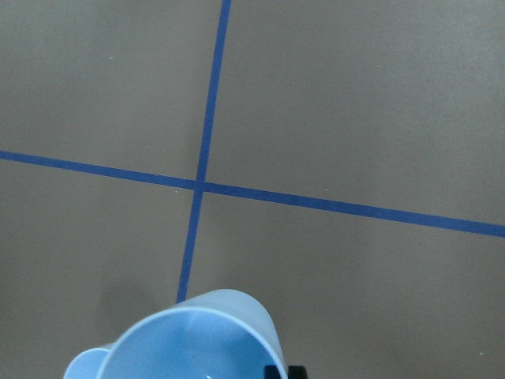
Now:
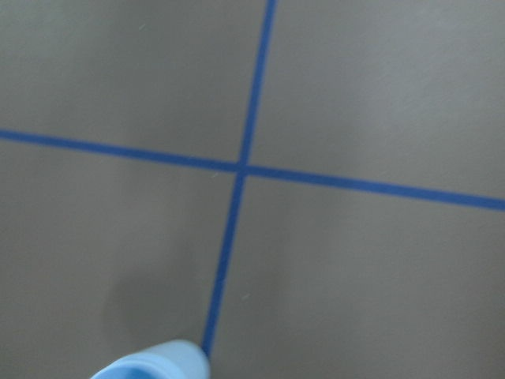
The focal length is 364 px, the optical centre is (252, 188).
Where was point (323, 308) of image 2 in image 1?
[269, 313]
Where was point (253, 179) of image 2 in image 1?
[209, 195]
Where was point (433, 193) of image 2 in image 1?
[372, 209]
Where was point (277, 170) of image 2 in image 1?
[230, 187]
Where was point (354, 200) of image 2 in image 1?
[299, 215]
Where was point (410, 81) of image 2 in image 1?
[354, 99]
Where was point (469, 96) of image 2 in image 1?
[411, 112]
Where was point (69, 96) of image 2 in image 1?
[57, 122]
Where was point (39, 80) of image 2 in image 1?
[32, 108]
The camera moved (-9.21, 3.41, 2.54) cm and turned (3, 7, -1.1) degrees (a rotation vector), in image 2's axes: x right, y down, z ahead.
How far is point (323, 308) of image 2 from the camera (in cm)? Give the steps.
Same point in image 1: (269, 313)
Lens distortion: small
Corrected for the turn = (269, 313) rotated by (-3, -7, 1.1) degrees = (222, 335)
Shift in x = 222 − 323 = -101 px
Pixels from centre = 222 − 252 = -30 px
Depth = (focal length × move right − pixels from centre × move ahead) / shift = (364 × (-9.21) − (-30) × 2.54) / (-101) = (-3352.44 − (-76.2)) / (-101) = -3276.24 / (-101) = 32.4 cm
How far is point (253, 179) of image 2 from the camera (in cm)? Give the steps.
Same point in image 1: (209, 195)
Lens distortion: small
Corrected for the turn = (209, 195) rotated by (-3, -7, 1.1) degrees = (163, 213)
Shift in x = 163 − 253 = -90 px
Pixels from centre = 163 − 252 = -89 px
Depth = (focal length × move right − pixels from centre × move ahead) / shift = (364 × (-9.21) − (-89) × 2.54) / (-90) = (-3352.44 − (-226.06)) / (-90) = -3126.38 / (-90) = 34.7 cm
